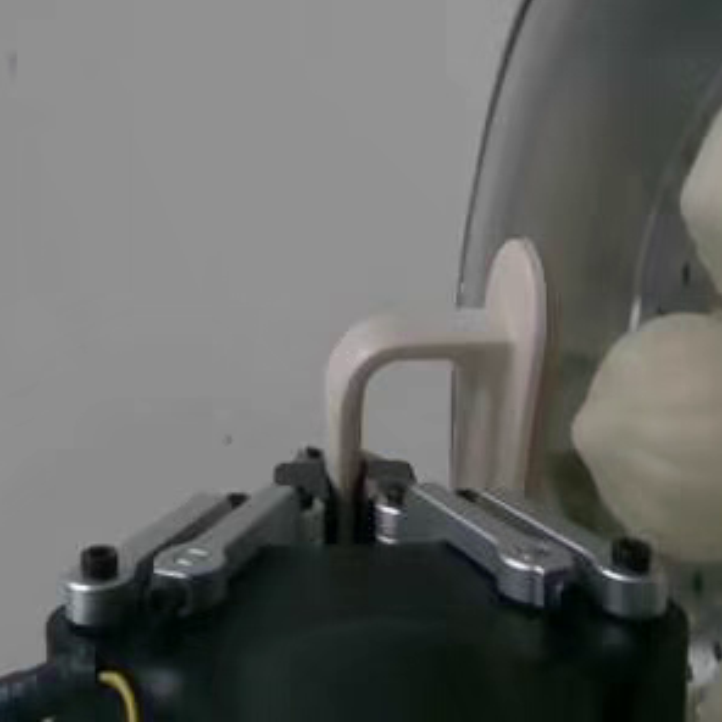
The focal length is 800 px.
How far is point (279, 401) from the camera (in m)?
0.504
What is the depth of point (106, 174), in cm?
48.2
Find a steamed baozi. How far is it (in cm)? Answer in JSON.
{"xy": [684, 418], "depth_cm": 23.5}
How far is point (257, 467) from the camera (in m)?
0.509
